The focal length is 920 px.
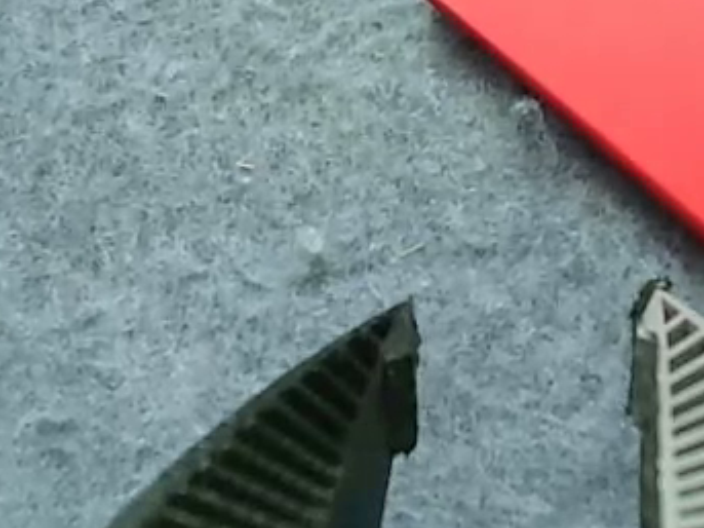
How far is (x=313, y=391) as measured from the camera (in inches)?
4.55

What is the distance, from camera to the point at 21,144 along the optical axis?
0.625 ft

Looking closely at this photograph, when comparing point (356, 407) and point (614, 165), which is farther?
point (614, 165)

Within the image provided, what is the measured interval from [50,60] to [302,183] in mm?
61

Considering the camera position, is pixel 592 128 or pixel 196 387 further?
pixel 196 387

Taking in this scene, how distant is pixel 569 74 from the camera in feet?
0.480

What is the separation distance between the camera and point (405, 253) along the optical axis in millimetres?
162

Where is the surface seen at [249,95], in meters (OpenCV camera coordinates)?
(-0.019, -0.032, 0.175)

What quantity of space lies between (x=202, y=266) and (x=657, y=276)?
0.081 metres

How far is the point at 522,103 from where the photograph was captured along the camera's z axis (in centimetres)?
15.8

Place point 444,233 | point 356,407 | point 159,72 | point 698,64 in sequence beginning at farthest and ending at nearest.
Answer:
point 159,72
point 444,233
point 698,64
point 356,407

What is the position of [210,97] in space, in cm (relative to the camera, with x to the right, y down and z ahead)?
(-2.7, -3.2, 17.8)

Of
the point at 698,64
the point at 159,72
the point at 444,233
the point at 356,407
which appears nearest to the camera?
the point at 356,407

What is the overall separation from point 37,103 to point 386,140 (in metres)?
0.073

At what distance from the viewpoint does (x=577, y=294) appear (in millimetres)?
151

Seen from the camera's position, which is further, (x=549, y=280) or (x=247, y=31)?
(x=247, y=31)

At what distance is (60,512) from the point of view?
0.177 metres

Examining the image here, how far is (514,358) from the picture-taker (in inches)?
6.04

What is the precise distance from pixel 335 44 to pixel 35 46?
0.064m

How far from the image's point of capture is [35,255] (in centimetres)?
18.6

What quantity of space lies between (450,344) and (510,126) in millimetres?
39

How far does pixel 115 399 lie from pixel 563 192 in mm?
89

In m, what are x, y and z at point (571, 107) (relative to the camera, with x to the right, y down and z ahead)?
(0.035, -0.025, 0.146)
